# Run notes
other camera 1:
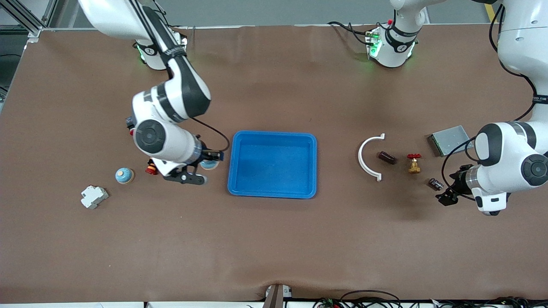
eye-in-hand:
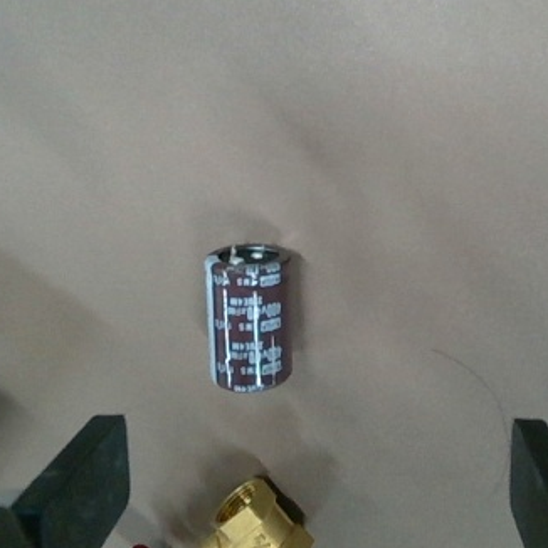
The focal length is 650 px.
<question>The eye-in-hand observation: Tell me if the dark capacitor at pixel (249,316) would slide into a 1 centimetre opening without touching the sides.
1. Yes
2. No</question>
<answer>2. No</answer>
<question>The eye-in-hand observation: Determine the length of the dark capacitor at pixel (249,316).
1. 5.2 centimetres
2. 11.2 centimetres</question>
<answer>1. 5.2 centimetres</answer>
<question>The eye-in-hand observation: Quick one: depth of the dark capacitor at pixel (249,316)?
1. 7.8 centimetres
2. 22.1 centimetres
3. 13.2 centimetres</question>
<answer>2. 22.1 centimetres</answer>
